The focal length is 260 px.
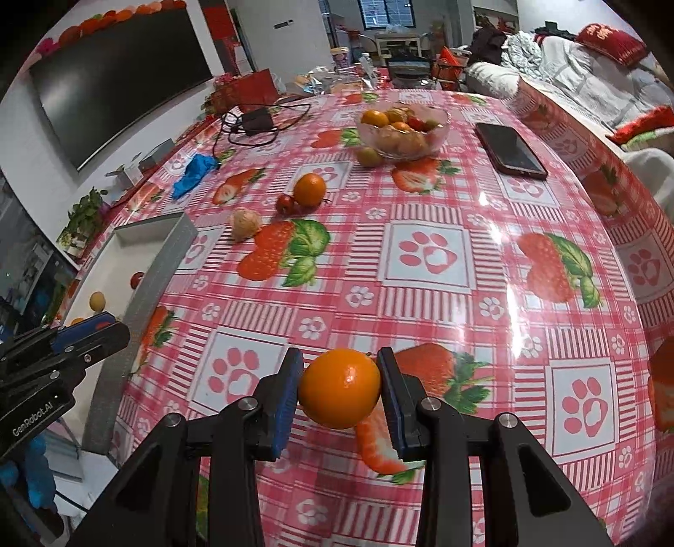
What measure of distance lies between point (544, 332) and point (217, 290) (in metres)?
0.27

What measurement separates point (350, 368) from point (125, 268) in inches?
14.70

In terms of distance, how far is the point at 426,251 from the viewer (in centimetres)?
19.9

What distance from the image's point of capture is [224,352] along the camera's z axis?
18.2 centimetres

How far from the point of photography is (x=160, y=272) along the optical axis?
0.23 m

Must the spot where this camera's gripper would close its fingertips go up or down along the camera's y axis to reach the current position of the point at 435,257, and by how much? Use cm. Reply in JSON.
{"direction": "up", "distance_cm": 6.1}

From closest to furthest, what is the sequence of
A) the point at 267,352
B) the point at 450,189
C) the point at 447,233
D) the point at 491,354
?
the point at 491,354 < the point at 267,352 < the point at 447,233 < the point at 450,189

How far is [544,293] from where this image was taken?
156mm

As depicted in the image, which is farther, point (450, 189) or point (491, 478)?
point (450, 189)

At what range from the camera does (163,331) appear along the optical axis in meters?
0.20

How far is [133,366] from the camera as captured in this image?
0.19m

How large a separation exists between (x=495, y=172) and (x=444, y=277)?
0.608ft

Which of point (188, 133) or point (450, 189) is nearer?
point (450, 189)

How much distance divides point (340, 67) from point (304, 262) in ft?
3.78

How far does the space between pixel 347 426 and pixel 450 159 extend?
312mm

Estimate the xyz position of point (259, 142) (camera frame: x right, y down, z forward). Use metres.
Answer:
(-0.153, -0.277, 0.423)

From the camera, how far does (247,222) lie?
9.46 inches

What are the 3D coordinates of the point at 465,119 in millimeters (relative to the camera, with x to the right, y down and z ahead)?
(226, -304, 355)

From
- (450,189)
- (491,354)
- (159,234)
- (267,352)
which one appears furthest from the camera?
(159,234)

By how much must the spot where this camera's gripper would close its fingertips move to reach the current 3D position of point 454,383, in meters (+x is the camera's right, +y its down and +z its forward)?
(0.069, 0.021, 0.010)

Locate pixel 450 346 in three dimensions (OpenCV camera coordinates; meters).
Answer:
(0.071, 0.037, 0.153)

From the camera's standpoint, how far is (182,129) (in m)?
1.83

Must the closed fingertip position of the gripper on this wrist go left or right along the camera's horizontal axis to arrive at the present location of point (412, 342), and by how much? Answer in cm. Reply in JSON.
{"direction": "right", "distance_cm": 4.5}

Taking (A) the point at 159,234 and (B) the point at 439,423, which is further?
(A) the point at 159,234

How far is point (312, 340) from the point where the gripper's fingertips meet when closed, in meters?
0.05

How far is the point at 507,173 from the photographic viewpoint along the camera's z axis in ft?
0.81
